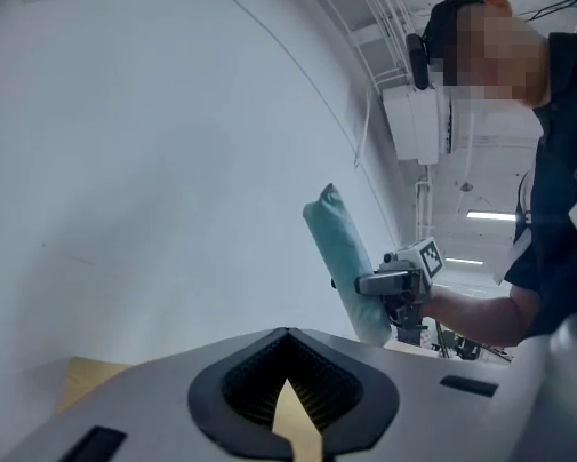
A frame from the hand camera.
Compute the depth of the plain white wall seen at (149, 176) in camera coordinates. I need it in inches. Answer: approximately 13.6 in
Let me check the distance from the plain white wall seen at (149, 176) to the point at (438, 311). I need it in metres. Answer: approximately 0.693 m
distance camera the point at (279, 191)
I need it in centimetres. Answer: approximately 67.4 cm
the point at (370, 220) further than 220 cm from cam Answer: no
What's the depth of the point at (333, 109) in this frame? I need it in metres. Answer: approximately 0.991 m
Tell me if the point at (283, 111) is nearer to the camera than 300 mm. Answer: no
